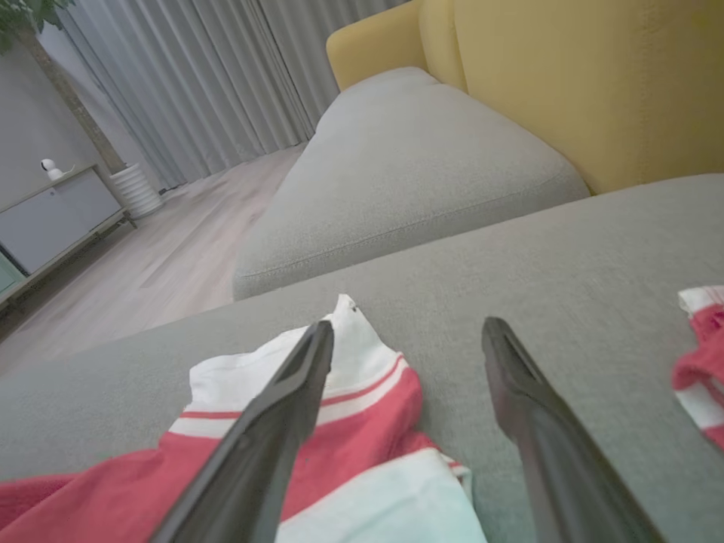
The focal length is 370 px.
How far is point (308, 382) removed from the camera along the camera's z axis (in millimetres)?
86

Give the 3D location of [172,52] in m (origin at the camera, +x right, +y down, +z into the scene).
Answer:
(-1.560, -1.809, 3.339)

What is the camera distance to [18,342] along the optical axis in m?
1.796

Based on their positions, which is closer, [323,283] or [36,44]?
[323,283]

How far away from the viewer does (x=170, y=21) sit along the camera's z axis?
127.39 inches

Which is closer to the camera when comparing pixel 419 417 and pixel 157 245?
pixel 419 417

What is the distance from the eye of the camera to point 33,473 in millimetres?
270

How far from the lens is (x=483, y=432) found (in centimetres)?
16.9

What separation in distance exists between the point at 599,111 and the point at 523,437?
0.535 metres

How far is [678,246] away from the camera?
0.232 metres

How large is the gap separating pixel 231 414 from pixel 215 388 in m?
0.028

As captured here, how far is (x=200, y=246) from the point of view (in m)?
1.972

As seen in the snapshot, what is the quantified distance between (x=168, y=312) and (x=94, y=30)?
10.369 ft

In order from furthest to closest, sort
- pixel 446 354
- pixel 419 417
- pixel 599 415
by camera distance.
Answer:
pixel 446 354
pixel 419 417
pixel 599 415

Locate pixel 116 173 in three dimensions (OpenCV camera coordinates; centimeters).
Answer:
(-192.9, -77.0, 317.4)

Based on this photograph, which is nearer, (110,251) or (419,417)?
(419,417)

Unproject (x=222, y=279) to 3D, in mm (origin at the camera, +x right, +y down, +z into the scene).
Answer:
(-539, 34, 1515)

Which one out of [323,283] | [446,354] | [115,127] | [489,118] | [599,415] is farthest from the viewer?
[115,127]

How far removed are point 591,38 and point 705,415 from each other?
49.0 cm

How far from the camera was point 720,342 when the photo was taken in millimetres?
130

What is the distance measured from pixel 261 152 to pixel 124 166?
111.9 cm

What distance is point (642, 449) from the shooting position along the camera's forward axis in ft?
0.450

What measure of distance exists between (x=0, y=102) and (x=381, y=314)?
11.307 feet
